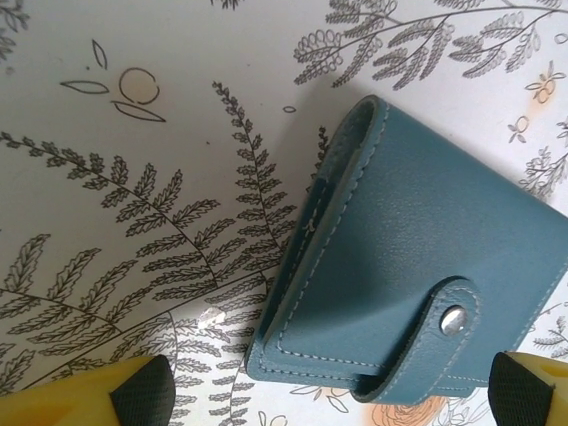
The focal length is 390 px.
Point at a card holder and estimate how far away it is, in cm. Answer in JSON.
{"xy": [420, 269], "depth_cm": 10.9}
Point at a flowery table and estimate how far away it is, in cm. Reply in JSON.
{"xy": [130, 169], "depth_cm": 8.4}
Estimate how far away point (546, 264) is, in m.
0.136
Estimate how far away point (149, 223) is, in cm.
8.9
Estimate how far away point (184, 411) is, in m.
0.108
